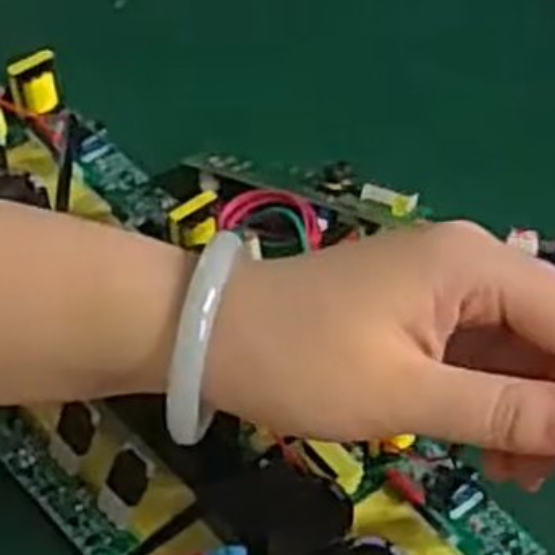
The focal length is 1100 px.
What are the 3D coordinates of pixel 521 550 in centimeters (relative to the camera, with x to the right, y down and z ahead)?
(9.2, 10.3, 40.2)

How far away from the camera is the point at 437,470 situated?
1.390ft

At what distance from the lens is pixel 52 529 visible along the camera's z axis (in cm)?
41.3

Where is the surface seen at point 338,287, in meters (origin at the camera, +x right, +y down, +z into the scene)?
(0.017, 0.003, 0.299)

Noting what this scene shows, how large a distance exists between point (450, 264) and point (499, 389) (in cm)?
3.6

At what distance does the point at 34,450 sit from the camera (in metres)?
0.43

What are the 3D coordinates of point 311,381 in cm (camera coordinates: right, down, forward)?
(0.9, 2.8, 29.6)

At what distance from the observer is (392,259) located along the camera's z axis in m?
0.30

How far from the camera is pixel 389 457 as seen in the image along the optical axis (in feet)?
1.40

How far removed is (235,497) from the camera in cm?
41.7

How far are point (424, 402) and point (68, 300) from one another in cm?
10.4

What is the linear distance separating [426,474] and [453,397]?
141 mm

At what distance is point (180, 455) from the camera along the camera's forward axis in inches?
16.75

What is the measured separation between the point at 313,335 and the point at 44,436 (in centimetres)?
18.0

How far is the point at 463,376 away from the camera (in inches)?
11.53

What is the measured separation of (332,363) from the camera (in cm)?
29.3
